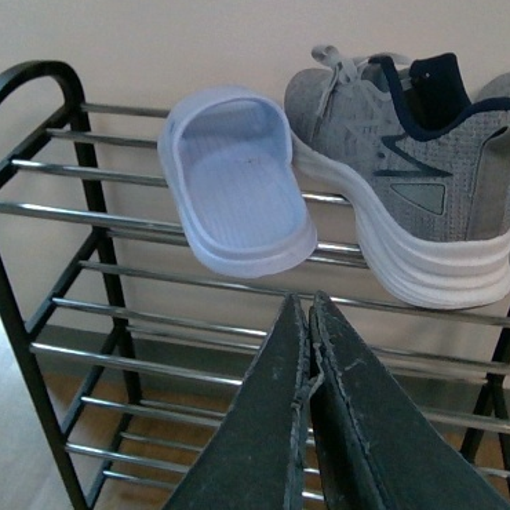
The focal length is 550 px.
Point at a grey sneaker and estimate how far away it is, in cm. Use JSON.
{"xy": [419, 157], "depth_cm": 30.3}
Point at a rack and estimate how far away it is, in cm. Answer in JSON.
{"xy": [98, 262], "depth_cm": 63.6}
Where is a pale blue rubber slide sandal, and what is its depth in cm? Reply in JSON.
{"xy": [223, 141], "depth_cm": 47.4}
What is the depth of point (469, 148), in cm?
28.0
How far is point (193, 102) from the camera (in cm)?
44.7
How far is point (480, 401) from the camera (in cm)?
69.3
